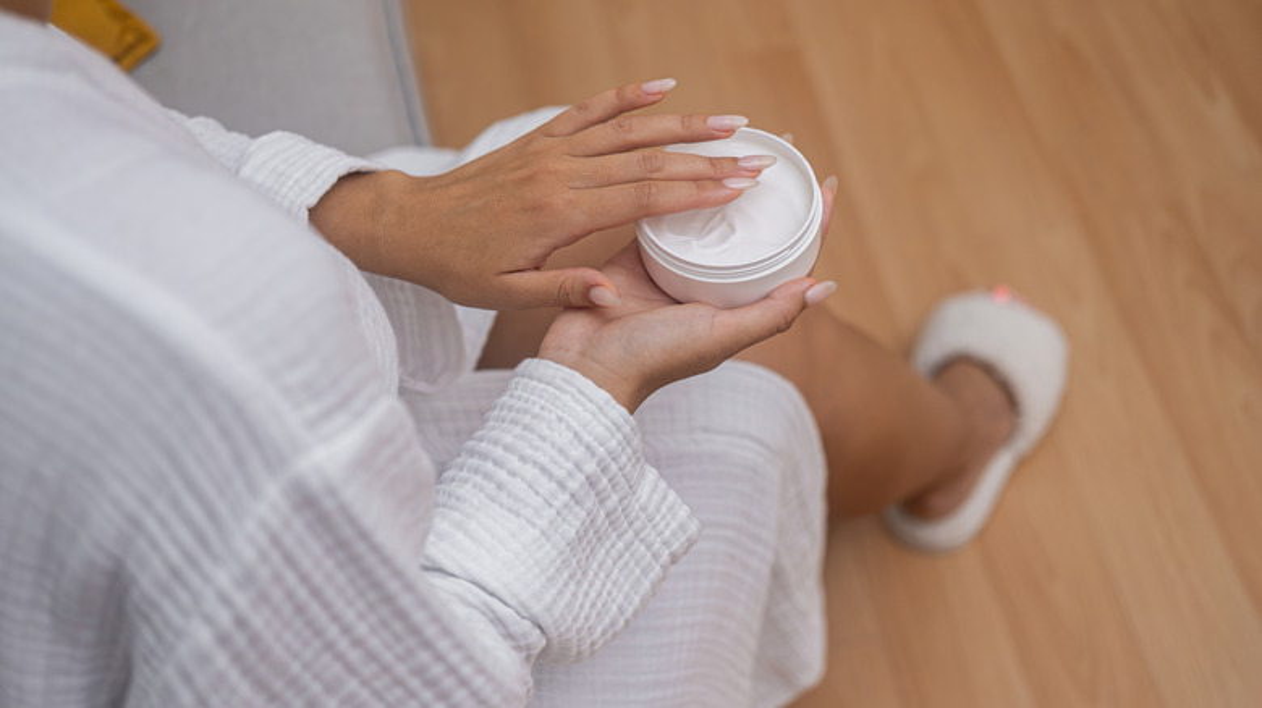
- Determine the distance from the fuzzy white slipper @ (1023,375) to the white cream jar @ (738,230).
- approximately 42.7 cm
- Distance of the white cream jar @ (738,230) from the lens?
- approximately 60.3 cm
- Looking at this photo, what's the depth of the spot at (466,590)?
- approximately 50.4 cm
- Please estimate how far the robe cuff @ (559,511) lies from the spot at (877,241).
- approximately 58.5 cm
